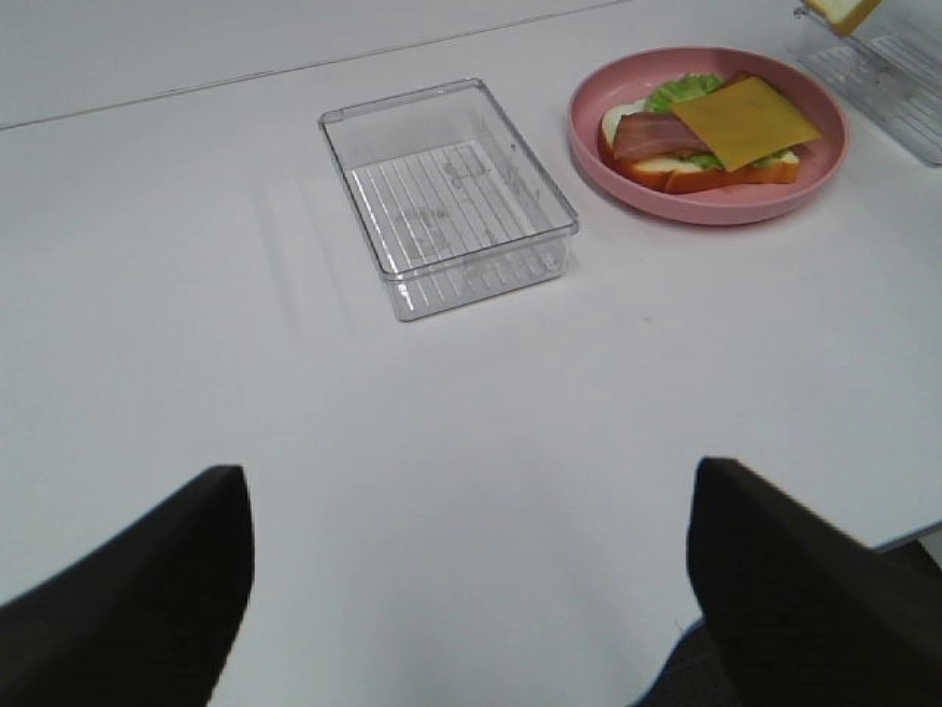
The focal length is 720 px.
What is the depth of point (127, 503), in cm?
39.7
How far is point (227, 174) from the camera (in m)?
0.58
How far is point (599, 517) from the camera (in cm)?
38.2
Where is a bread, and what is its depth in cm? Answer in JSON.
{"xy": [671, 176], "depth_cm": 53.2}
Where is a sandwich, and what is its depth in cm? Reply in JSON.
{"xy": [704, 131], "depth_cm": 54.5}
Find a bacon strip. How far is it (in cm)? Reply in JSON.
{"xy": [645, 133], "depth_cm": 54.5}
